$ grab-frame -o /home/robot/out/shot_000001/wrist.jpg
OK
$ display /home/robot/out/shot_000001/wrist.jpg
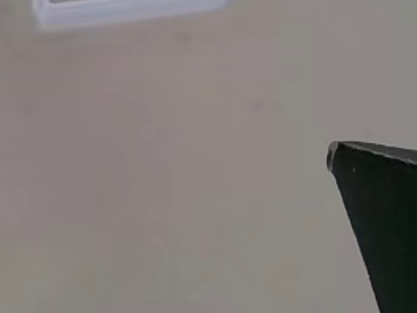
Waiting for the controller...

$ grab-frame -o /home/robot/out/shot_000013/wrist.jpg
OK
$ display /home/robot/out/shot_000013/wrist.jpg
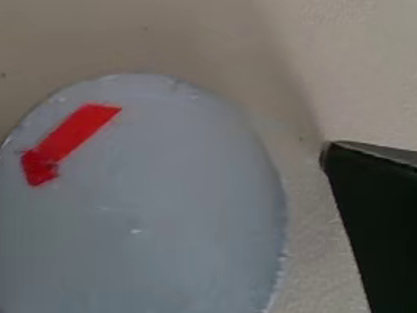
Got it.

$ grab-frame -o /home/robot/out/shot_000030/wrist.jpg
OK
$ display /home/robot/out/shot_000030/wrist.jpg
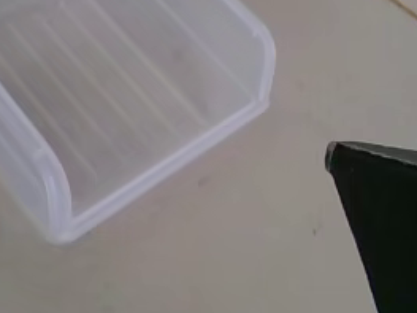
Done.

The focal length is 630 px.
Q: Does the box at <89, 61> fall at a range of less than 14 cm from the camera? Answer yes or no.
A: No
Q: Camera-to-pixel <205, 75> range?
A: 26.1 cm
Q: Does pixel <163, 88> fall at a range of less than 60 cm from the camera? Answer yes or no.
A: Yes
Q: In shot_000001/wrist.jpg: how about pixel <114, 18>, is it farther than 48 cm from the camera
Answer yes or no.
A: No
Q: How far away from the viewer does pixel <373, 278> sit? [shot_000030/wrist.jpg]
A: 9.7 cm
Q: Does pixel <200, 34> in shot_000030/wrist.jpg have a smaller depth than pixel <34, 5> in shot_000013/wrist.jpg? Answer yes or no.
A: No
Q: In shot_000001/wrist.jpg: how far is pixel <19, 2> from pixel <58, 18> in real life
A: 2.3 cm
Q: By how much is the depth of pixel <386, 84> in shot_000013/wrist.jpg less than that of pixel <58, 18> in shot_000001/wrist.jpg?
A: 12.4 cm
